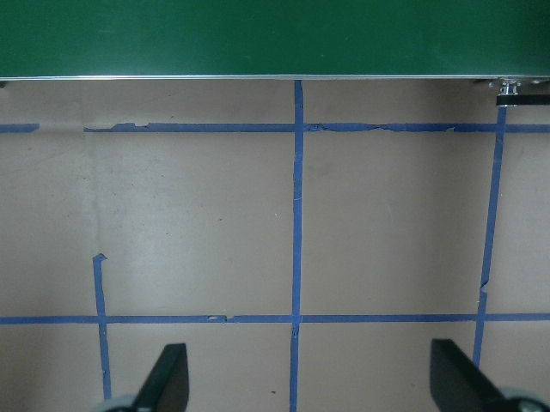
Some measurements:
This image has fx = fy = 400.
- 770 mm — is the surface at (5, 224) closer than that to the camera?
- yep
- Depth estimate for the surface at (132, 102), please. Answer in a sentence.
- The surface at (132, 102) is at a depth of 460 mm.
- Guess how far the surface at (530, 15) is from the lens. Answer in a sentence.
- The surface at (530, 15) has a depth from the camera of 386 mm.
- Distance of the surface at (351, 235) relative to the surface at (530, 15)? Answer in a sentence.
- The distance separating the surface at (530, 15) and the surface at (351, 235) is roughly 293 mm.
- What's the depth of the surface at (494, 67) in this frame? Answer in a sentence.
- From the viewpoint of this photo, the surface at (494, 67) is 391 mm away.
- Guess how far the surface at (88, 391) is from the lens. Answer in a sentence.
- The depth at the surface at (88, 391) is 527 mm.
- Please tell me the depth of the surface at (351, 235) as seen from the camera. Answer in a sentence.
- In this image, the depth of the surface at (351, 235) is roughly 494 mm.
